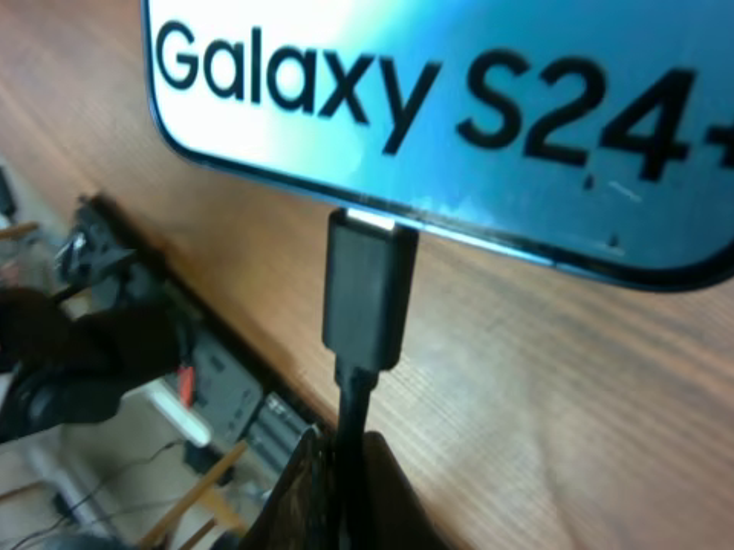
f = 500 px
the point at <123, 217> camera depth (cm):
43.5
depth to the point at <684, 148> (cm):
4.0
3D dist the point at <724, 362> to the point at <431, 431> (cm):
16.5
